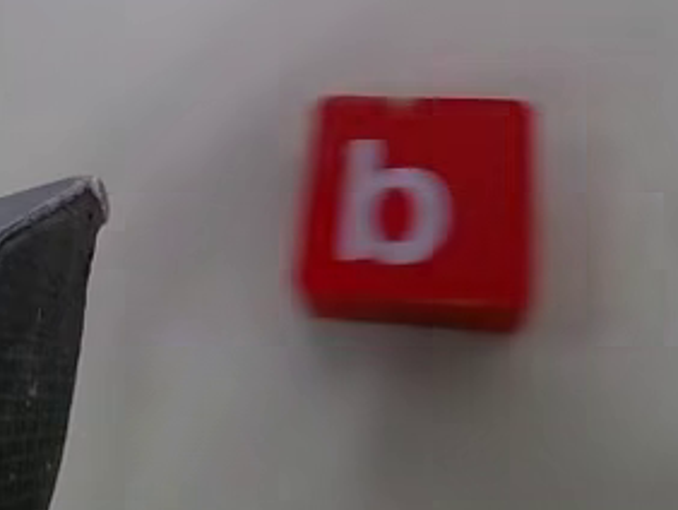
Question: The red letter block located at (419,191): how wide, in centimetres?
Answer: 2.8 centimetres wide.

